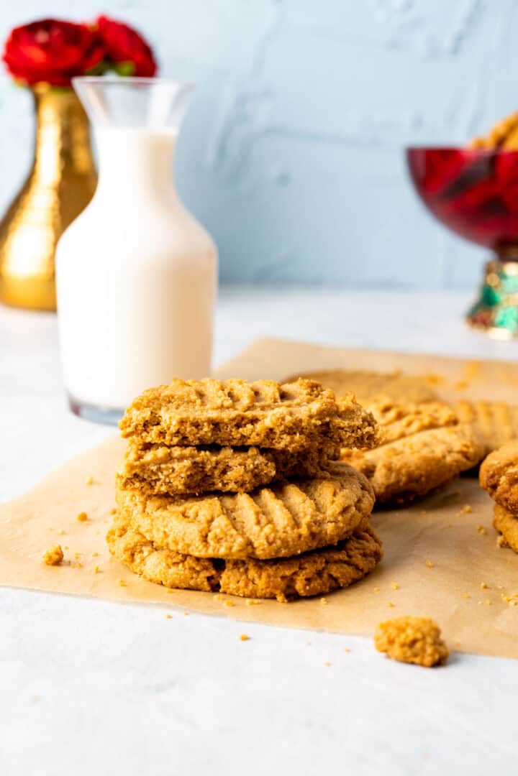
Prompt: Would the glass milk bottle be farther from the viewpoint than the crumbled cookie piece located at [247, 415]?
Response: Yes.

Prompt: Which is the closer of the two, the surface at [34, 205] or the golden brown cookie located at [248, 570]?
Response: The golden brown cookie located at [248, 570].

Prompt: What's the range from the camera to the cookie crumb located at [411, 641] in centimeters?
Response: 37.8 cm.

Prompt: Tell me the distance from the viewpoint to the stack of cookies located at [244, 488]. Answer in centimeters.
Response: 41.7 cm.

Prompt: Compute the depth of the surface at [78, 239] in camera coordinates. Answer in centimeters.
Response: 55.0 cm.

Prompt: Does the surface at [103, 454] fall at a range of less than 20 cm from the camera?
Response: No.

